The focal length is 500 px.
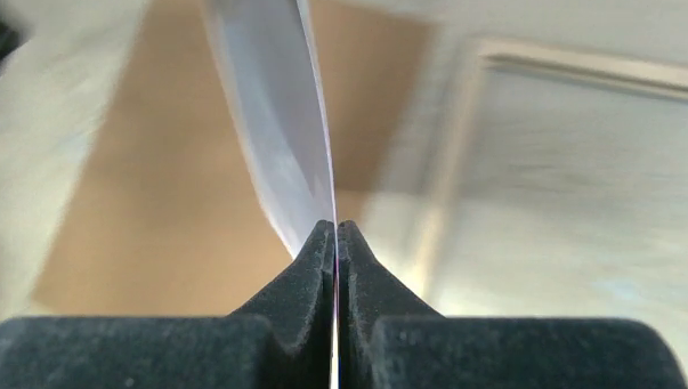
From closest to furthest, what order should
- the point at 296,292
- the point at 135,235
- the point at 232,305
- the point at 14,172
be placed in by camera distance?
1. the point at 296,292
2. the point at 232,305
3. the point at 135,235
4. the point at 14,172

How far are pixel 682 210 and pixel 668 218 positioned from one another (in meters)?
0.012

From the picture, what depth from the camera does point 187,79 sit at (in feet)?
1.652

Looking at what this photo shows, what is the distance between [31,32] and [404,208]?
1.599 feet

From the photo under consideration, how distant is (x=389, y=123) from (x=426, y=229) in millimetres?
99

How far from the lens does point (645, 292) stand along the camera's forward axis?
1.231 ft

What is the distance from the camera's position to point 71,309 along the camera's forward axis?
0.518 m

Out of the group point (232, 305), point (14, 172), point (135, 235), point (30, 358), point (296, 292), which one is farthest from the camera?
point (14, 172)

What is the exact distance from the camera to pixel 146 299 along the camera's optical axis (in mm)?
493

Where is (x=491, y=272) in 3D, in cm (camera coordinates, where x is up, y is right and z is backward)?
(-6.3, 12.0, -40.7)

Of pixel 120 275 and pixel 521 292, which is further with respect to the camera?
pixel 120 275

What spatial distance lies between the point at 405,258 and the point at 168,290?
9.30 inches

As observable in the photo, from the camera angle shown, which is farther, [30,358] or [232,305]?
[232,305]

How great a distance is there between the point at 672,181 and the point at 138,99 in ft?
1.632

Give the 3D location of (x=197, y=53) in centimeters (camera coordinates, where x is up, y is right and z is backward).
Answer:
(14.5, -15.0, -50.3)

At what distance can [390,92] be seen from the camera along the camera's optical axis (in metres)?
0.443

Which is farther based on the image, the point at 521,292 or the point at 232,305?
the point at 232,305

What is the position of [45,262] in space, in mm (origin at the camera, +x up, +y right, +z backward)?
(-74, -323, -533)

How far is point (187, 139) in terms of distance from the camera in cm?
49.7

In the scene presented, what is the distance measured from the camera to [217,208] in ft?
1.573

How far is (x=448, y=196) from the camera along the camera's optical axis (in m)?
0.421

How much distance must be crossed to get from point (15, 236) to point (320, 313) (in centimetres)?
59.2

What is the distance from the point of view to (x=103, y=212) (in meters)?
0.517
